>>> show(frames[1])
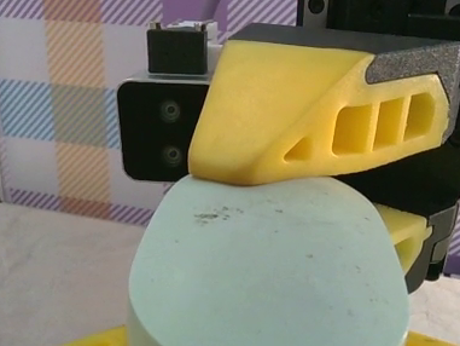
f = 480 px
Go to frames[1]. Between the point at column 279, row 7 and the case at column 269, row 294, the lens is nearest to the case at column 269, row 294.
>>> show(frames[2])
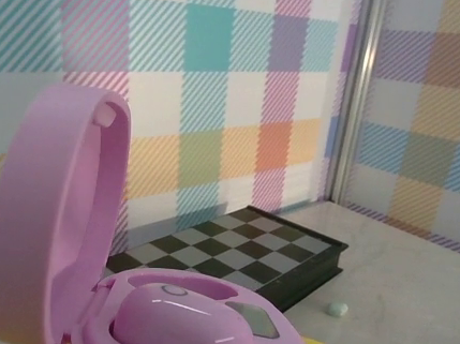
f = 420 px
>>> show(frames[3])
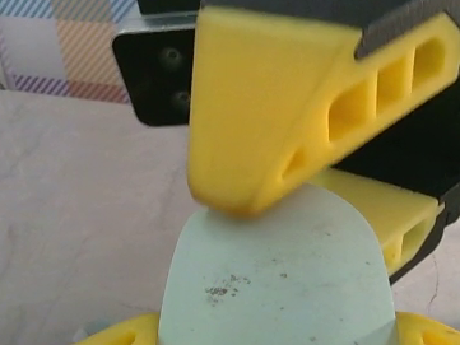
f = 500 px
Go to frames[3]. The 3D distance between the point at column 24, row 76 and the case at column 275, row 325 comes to 763 millimetres.
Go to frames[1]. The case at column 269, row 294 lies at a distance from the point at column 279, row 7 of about 563 millimetres.
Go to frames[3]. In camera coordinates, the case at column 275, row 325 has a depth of 79 millimetres.
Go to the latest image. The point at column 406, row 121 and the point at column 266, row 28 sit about 78 millimetres from each other.
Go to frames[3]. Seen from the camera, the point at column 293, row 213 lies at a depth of 96 millimetres.
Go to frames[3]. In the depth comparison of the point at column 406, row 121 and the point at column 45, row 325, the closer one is the point at column 406, row 121.
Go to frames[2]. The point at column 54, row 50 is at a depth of 465 millimetres.
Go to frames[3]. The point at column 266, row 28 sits 89 millimetres from the camera.
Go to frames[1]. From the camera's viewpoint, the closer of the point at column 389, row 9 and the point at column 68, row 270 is the point at column 389, row 9.
